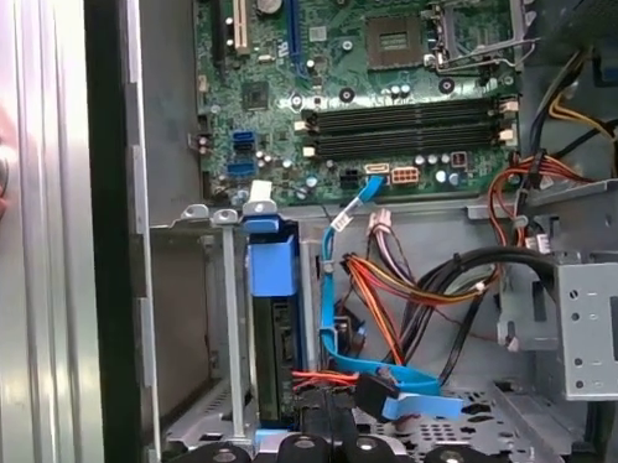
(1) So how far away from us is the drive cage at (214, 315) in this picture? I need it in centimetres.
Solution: The depth is 40.2 cm.
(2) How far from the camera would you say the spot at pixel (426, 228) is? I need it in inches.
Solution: Roughly 15.0 in.
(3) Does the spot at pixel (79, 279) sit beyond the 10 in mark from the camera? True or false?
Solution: True.
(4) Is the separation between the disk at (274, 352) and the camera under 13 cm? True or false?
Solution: False.
